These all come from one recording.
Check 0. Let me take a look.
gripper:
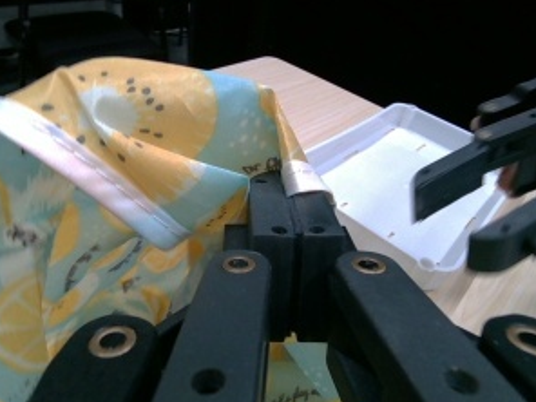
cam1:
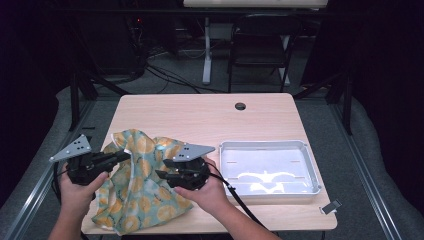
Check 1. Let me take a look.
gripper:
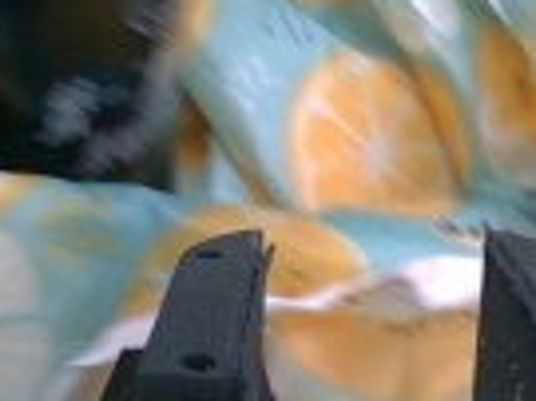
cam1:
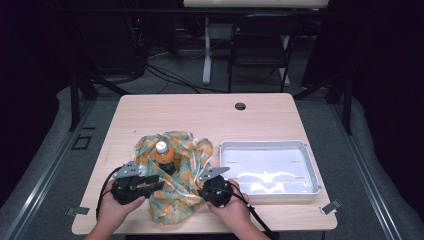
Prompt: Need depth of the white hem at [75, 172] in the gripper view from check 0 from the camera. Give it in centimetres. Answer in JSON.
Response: {"estimate_cm": 9.3}

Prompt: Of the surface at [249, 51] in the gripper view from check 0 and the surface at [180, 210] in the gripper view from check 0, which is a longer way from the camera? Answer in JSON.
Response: {"estimate": "surface at [249, 51] in the gripper view from check 0"}

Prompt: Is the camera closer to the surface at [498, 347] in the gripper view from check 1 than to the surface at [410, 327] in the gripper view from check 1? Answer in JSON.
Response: {"estimate": true}

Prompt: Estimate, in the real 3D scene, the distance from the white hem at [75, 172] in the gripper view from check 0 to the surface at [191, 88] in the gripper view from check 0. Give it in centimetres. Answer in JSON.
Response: {"estimate_cm": 4.0}

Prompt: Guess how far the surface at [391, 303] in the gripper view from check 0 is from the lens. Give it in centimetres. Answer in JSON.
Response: {"estimate_cm": 6.4}

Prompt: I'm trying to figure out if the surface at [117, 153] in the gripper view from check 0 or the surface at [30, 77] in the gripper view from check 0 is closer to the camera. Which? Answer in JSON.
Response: {"estimate": "surface at [117, 153] in the gripper view from check 0"}

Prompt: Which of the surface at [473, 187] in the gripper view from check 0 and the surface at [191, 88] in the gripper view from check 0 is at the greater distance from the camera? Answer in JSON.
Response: {"estimate": "surface at [473, 187] in the gripper view from check 0"}

